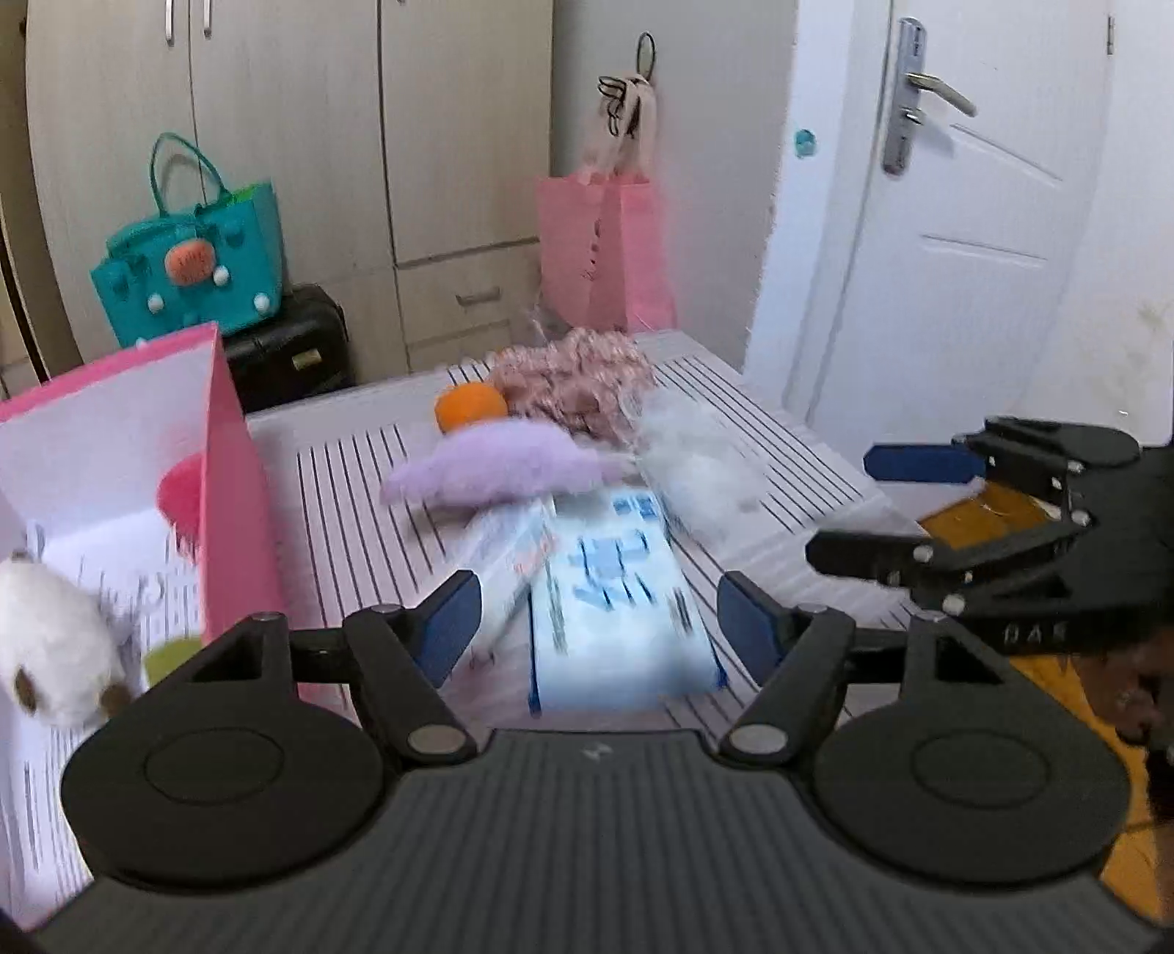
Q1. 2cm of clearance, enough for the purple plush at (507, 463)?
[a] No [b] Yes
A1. a

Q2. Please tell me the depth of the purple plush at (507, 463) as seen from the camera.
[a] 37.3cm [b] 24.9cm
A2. b

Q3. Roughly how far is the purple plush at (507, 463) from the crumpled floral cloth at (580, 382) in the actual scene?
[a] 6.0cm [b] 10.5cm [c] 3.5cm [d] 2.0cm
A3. b

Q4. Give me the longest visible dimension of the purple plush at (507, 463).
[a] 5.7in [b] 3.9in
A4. b

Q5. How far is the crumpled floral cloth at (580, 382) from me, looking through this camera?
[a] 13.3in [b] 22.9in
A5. a

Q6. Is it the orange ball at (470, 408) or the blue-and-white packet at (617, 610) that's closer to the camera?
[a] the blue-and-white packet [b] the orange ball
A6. a

